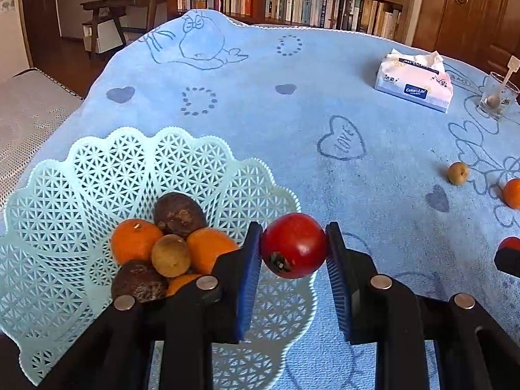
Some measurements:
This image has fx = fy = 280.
- Reading across the image the way English is read, which one comes later, the red tomato located at [293, 245] or the small brown fruit located at [171, 253]?
- The red tomato
- Which is horizontally closer to the left edge of the image, the red tomato located at [293, 245] or the small brown fruit located at [171, 253]?
- The small brown fruit
